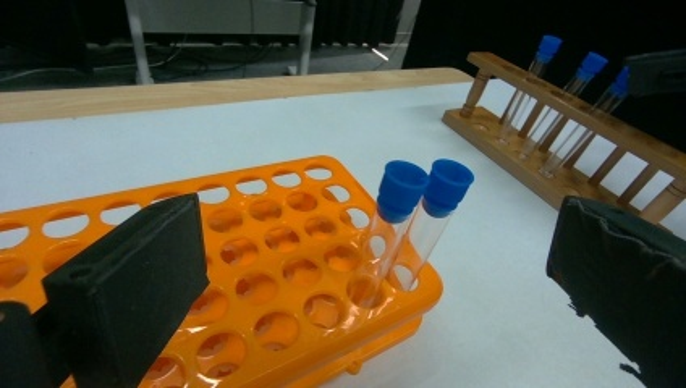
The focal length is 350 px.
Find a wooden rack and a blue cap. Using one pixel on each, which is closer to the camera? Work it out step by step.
Wooden rack: pixel (473, 122), depth ≈ 41.2 cm
Blue cap: pixel (450, 177), depth ≈ 13.1 cm
Compare the depths: 13.1 < 41.2
Closer to the camera: blue cap
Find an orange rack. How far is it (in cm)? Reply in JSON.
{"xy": [275, 330], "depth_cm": 14.8}
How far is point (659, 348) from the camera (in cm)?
6.0
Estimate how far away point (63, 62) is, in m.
1.35
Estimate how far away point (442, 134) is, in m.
0.41
